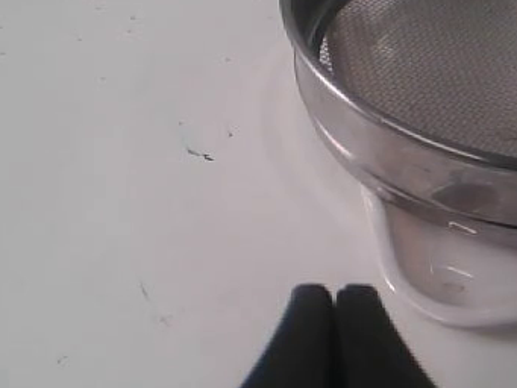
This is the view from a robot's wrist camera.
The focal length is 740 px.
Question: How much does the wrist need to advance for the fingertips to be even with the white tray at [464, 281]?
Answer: approx. 13.4 centimetres

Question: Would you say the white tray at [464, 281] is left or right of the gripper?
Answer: right

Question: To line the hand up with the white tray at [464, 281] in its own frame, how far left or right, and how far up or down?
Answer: right: 5.0 centimetres / down: 7.0 centimetres

